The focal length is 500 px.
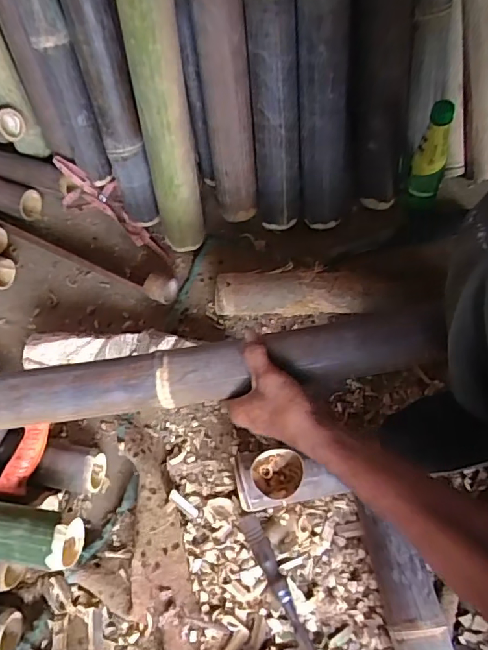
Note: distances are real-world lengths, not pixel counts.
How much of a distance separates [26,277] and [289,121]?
527 millimetres

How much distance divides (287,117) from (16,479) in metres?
0.63

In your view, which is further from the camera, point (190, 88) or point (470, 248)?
point (190, 88)

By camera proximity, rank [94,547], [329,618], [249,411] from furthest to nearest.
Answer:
[94,547] → [329,618] → [249,411]

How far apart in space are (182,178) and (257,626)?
62.2 centimetres

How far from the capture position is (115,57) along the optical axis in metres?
0.73

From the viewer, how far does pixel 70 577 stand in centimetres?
65.0

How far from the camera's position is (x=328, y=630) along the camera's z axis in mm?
606

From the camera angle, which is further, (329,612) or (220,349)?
(329,612)

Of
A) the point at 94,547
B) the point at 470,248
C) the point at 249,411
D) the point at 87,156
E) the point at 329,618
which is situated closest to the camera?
the point at 470,248

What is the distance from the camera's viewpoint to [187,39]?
0.75 meters

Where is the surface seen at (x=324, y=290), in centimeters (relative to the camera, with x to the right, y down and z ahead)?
(12.0, -5.2, 74.7)

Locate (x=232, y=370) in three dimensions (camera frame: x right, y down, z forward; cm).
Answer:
(-1.2, 4.9, 53.5)

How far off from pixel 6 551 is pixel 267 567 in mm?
314

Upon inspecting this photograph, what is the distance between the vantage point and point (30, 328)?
0.85 metres

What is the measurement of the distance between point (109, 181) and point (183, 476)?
0.55m

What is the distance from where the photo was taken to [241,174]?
80.4 cm

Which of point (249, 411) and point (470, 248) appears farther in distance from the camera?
point (249, 411)

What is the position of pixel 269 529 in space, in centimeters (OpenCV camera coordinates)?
(3.4, 27.0, 65.6)

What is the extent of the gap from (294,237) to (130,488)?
0.48m

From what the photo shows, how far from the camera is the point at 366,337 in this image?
54.1cm

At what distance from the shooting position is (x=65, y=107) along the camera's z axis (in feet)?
2.70

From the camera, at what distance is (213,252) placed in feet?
2.82
